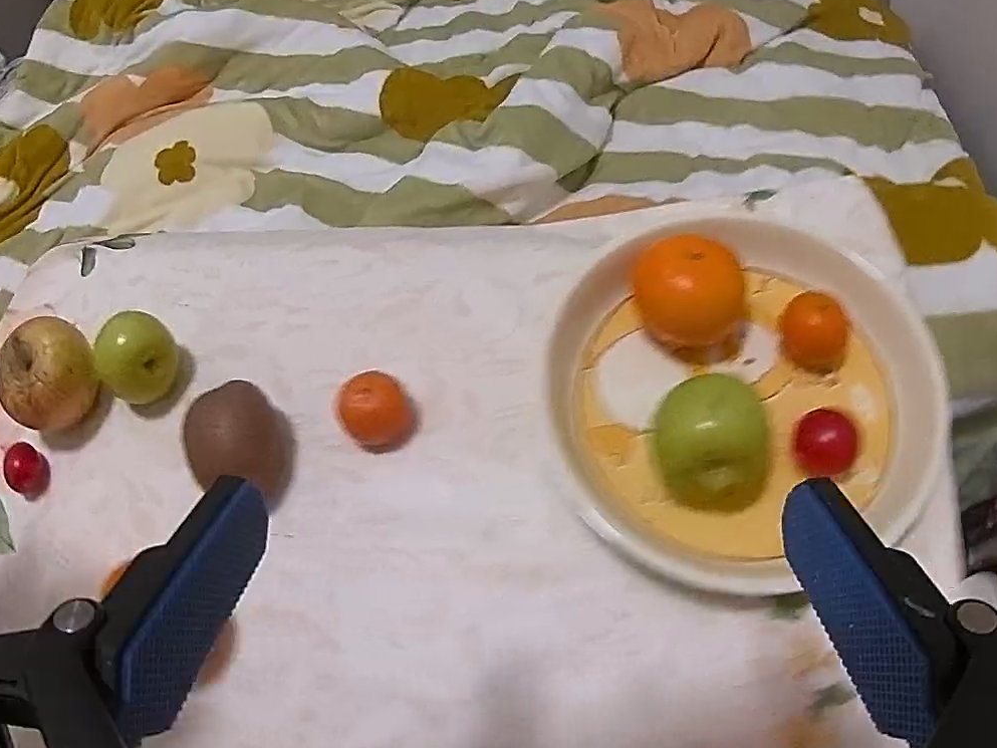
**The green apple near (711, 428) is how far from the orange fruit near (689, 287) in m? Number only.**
0.074

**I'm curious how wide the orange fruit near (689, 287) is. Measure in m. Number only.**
0.055

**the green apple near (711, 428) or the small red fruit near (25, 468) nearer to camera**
green apple

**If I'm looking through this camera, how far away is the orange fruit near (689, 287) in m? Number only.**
0.279

